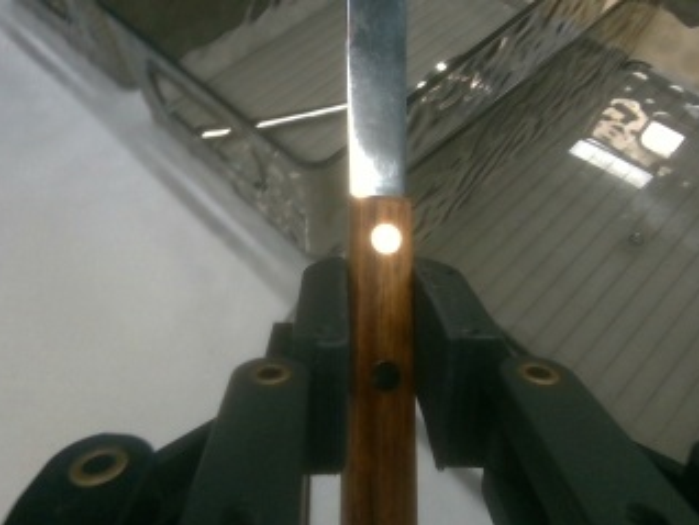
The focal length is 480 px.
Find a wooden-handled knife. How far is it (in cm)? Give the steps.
Location: (376, 273)
Opposite edges: (350, 263), (412, 263)
Size in the image = 412 - 350 = 62 px
Physical size: about 1.1 cm
Depth = focal length * physical size / size in the image = 480 * 1.1 / 62 = 8.5 cm
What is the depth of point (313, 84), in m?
0.30
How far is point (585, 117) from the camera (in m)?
0.29
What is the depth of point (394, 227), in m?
0.09
